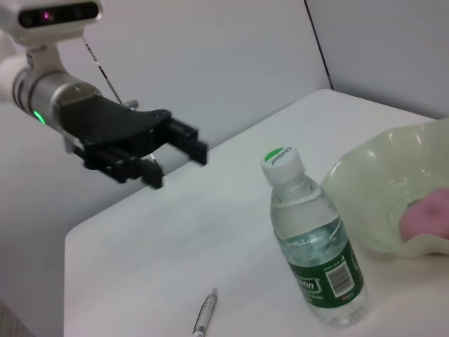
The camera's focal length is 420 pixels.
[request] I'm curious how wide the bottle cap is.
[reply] 1.2 in
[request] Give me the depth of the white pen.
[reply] 18.7 in
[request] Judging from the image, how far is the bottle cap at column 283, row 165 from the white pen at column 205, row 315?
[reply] 9.0 in
